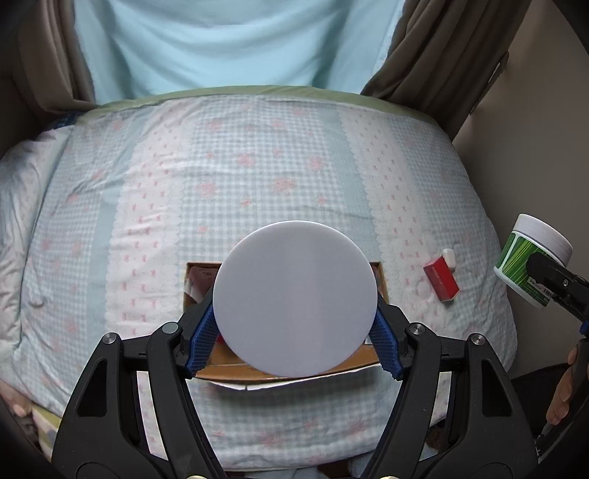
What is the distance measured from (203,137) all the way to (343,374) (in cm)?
63.9

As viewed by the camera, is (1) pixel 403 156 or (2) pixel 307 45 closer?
(1) pixel 403 156

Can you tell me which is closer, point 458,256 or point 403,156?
point 458,256

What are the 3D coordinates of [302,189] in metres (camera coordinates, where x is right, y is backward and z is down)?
(0.019, -0.510, -0.081)

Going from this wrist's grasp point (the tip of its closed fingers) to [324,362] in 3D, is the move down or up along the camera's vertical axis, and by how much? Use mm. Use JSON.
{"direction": "down", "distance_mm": 22}

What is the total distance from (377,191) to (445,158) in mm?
391

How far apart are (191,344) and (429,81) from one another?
1.038 meters

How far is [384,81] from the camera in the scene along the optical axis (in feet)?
2.336

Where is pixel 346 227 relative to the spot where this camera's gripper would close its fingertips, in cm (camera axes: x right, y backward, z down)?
(11.6, -36.1, -3.0)

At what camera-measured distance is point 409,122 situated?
697 mm

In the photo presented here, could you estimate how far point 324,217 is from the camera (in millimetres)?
492

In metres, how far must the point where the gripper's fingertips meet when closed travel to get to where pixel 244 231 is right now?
0.337

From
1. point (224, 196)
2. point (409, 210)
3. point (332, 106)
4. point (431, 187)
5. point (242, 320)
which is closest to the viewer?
point (242, 320)

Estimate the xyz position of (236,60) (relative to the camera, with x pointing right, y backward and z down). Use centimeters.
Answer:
(-23.0, -71.2, -66.1)

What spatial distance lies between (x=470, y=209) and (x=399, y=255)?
37.0 centimetres

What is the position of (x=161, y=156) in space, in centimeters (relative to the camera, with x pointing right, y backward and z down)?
(-34.2, -49.2, -17.7)

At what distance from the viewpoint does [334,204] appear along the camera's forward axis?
50.7 cm

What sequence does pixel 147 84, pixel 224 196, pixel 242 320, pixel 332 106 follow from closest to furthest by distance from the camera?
pixel 242 320 < pixel 224 196 < pixel 332 106 < pixel 147 84

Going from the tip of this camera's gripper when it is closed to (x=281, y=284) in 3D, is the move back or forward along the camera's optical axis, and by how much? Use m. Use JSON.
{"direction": "back", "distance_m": 0.045}

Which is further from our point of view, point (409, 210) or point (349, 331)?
point (409, 210)

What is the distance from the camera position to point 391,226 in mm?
512

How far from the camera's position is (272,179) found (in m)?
0.510

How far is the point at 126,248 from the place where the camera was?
1.277 ft

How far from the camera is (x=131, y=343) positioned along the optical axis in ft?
0.208

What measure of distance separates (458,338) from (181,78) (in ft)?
4.326

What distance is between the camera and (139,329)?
0.330 m

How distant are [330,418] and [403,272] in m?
0.356
